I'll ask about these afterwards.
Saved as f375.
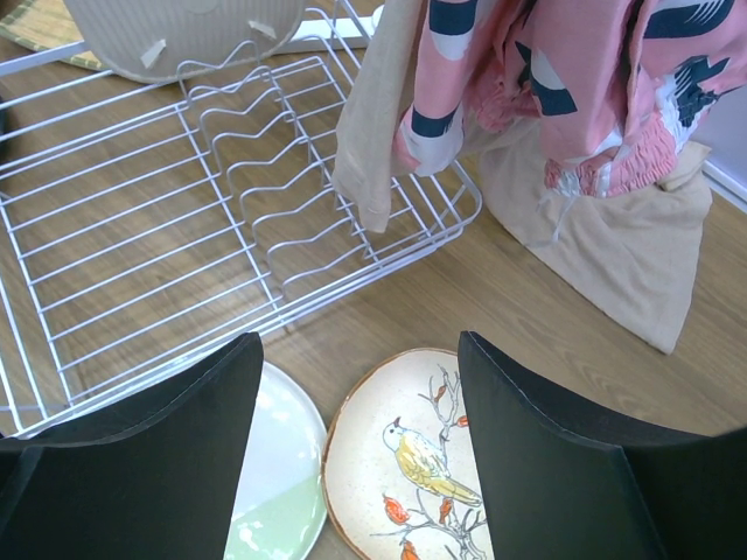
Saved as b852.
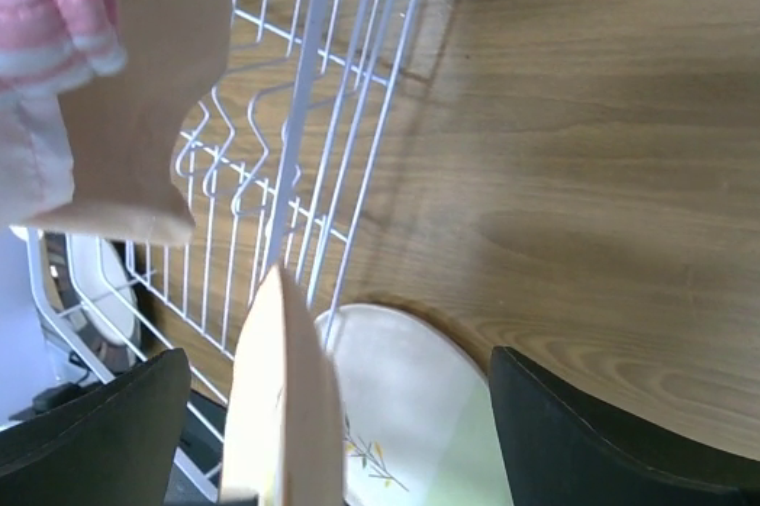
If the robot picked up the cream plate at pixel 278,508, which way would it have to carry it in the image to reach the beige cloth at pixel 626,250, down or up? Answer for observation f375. Up
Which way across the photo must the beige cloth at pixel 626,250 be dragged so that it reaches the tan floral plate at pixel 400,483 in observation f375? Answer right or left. Left
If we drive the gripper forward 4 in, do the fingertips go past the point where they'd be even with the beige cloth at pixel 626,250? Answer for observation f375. No
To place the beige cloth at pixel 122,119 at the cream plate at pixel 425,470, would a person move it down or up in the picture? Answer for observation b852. Down
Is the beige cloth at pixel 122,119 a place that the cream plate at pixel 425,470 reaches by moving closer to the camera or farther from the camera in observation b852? Closer
